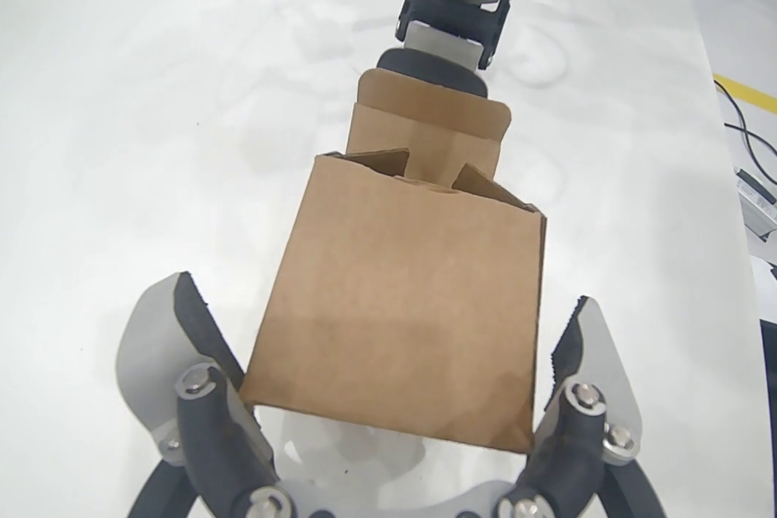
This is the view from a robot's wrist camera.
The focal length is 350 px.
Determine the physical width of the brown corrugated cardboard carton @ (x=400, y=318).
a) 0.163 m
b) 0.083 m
b
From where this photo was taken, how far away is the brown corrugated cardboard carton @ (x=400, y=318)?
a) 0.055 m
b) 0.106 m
b
